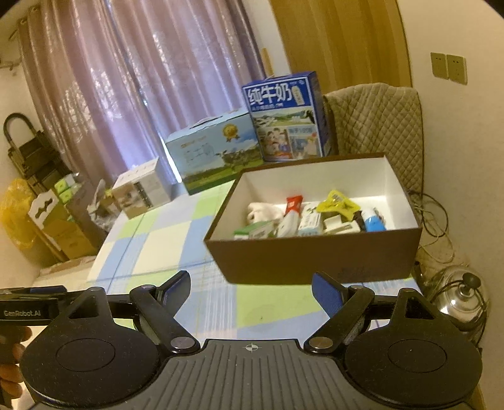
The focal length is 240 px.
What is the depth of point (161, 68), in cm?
128.6
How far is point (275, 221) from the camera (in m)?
0.527
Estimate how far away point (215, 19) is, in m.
1.103
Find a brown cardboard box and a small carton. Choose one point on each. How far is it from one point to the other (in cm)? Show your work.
Brown cardboard box: at (363, 256), depth ≈ 32.1 cm
Small carton: at (209, 153), depth ≈ 71.2 cm
Difference in the image plane ≈ 39.8 cm
Depth difference = 71.2 − 32.1 = 39.1 cm
Total distance = √(difference in the image plane² + depth difference²) = √(39.8² + 39.1²) = 55.8 cm
